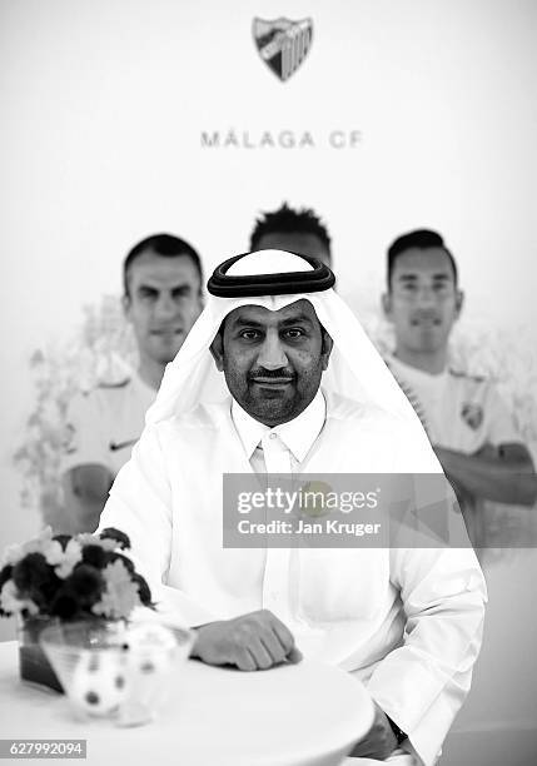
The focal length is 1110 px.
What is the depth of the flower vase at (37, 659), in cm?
233.2
